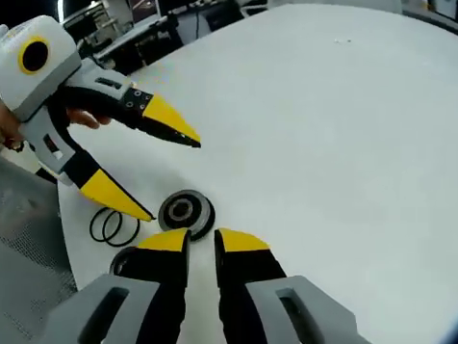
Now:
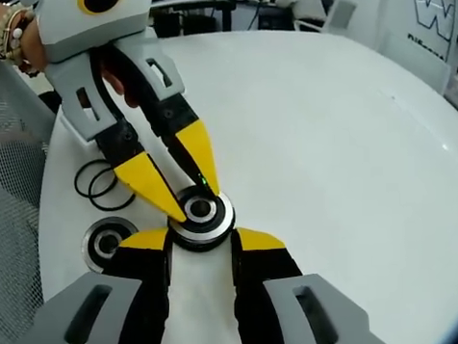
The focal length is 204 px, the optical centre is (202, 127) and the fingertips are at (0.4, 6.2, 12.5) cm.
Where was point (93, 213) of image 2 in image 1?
[112, 251]
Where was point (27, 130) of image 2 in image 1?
[38, 206]
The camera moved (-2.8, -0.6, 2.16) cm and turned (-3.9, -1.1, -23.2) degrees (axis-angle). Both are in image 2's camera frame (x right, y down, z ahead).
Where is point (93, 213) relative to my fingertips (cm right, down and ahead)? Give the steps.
In image 1: (112, 251)
Lens distortion: too large to triangulate
Depth by eye ≈ 13.4 cm
Right of the camera ≈ -8.6 cm
Down from the camera ≈ 6.7 cm
From the fingertips = (right, down, depth) - fingertips = (-8.6, 6.7, 13.4) - (0.4, 6.2, 12.5) = (-9.0, 0.5, 0.9) cm
Would closing now pinch that exact spot? no
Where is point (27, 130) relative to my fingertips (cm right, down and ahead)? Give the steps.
In image 1: (38, 206)
Lens distortion: too large to triangulate
Depth by eye ≈ 18.7 cm
Right of the camera ≈ -22.2 cm
Down from the camera ≈ 0.3 cm
From the fingertips = (right, down, depth) - fingertips = (-22.2, 0.3, 18.7) - (0.4, 6.2, 12.5) = (-22.6, -5.9, 6.2) cm
Would closing now pinch that exact spot? no
